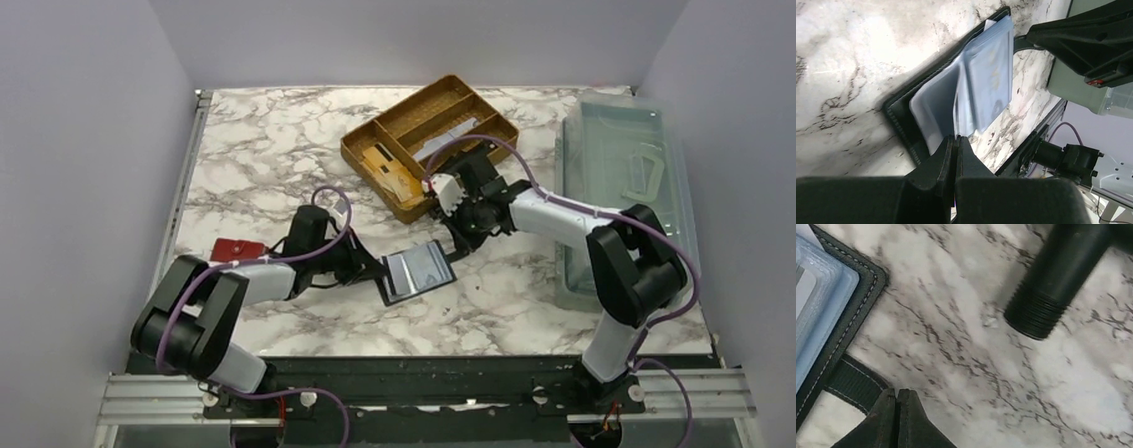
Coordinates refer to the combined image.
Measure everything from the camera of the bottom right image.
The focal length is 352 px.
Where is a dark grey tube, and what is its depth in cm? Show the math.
Pixel: (1076, 251)
Opposite edges: (1035, 259), (1079, 288)
Apparent size = sqrt((1079 - 1035)^2 + (288 - 259)^2) = 53 px
True size ≈ 1.8 cm
Distance from the camera = focal length * true size / apparent size = 352 * 1.8 / 53 = 12.0 cm
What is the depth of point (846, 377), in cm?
15.7
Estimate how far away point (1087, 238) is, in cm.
11.1
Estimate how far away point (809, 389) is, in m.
0.158
